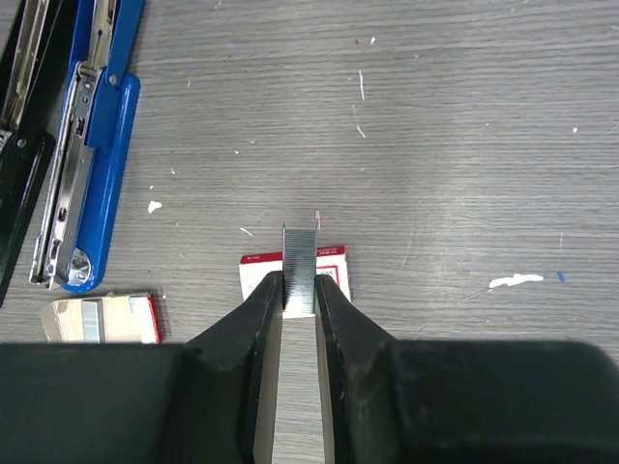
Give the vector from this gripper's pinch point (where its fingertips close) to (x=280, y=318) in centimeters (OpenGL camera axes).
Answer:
(-0.6, -1.0, 2.1)

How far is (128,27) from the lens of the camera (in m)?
0.220

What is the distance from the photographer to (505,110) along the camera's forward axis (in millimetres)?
215

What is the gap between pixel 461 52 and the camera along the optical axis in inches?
8.35

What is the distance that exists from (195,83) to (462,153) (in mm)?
167

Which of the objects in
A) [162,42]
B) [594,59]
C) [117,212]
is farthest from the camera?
[117,212]

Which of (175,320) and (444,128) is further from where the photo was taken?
(175,320)

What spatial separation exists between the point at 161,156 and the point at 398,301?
0.591 feet

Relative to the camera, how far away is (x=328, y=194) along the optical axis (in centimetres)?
23.7

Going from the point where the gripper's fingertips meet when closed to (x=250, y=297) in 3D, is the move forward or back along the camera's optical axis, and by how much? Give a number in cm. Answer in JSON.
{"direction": "back", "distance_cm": 3.5}

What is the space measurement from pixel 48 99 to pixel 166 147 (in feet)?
0.254

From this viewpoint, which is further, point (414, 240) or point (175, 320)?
point (175, 320)

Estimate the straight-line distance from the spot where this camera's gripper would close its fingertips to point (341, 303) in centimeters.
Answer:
4.3

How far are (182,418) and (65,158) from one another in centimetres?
23.2

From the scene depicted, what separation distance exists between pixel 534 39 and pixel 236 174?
18.6 cm

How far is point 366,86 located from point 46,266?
0.226 metres

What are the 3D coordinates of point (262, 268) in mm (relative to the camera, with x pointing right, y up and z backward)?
(-26, -20, -240)

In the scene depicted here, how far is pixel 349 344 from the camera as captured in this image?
7.8cm

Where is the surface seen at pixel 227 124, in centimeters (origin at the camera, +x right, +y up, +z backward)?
(-4.8, 7.0, -23.6)

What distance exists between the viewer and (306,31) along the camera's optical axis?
22.0 cm

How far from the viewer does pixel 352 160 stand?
0.231 meters

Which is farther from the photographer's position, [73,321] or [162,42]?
[73,321]

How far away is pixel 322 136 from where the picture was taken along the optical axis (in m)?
0.231

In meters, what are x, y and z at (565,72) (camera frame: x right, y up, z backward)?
(0.144, 0.090, -0.207)

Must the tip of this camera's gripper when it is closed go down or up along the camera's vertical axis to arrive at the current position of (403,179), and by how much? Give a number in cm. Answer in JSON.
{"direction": "up", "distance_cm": 5.2}

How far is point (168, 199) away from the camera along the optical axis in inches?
9.87

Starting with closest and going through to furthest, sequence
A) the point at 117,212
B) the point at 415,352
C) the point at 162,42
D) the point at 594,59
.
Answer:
the point at 415,352
the point at 594,59
the point at 162,42
the point at 117,212
